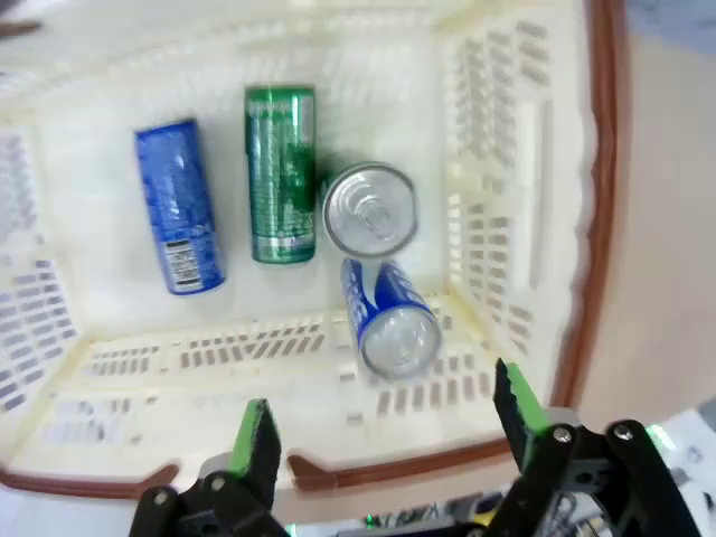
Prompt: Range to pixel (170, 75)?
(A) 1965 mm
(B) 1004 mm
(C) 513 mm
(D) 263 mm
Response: (D)

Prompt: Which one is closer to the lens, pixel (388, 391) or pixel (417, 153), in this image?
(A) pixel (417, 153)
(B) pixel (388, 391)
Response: (B)

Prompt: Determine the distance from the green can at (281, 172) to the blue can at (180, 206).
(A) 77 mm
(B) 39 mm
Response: (A)

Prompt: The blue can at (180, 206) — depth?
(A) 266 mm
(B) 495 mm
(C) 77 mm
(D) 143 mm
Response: (A)

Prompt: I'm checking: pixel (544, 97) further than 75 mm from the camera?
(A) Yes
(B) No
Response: (A)

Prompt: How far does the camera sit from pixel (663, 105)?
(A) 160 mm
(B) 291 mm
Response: (A)

